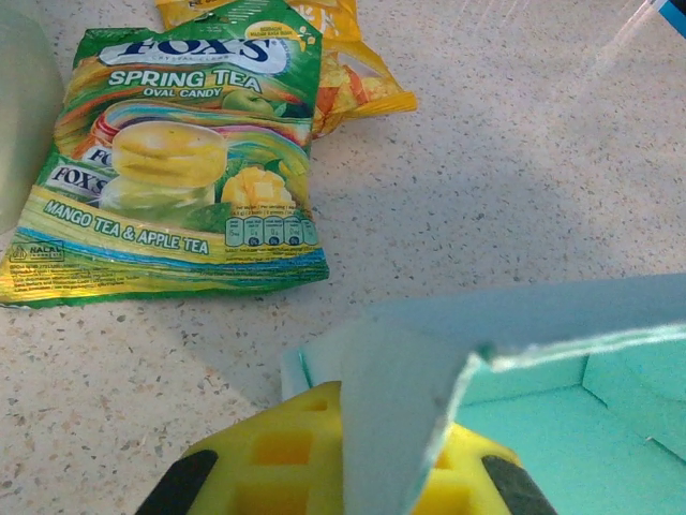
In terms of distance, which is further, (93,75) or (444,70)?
(444,70)

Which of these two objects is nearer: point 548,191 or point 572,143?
point 548,191

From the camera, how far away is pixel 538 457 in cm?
15.8

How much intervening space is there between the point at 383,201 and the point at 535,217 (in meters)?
0.10

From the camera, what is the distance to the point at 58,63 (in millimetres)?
234

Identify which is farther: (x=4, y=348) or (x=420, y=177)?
(x=420, y=177)

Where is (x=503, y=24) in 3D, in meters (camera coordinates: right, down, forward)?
(0.150, -0.218, 0.387)

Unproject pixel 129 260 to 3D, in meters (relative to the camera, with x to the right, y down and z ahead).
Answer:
(-0.089, 0.001, 0.173)

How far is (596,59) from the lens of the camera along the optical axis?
0.40 meters

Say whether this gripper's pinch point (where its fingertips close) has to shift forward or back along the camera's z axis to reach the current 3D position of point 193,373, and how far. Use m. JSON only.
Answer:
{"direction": "forward", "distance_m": 0.081}

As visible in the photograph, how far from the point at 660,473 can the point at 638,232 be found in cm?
18.5

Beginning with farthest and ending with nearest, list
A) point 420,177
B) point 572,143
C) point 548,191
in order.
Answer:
point 572,143, point 548,191, point 420,177

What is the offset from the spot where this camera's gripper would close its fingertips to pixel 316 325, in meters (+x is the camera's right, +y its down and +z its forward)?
(-0.014, -0.002, 0.105)

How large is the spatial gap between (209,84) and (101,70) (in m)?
0.06

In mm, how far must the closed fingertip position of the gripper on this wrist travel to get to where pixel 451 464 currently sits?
36

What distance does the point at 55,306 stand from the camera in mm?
174

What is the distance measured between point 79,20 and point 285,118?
169 millimetres

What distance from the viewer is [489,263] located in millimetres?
241

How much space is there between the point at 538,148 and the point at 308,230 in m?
0.21

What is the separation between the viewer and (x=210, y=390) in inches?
6.81

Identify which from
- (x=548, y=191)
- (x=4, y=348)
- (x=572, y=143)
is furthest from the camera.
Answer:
(x=572, y=143)

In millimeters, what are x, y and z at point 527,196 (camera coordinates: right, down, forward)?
(124, -40, 278)

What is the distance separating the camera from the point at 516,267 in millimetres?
245

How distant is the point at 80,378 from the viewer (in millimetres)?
164

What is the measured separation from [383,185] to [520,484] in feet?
0.69

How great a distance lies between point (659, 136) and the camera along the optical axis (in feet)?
1.17

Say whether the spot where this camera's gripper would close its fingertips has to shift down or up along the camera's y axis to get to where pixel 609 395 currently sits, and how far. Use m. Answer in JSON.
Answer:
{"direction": "down", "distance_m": 0.026}
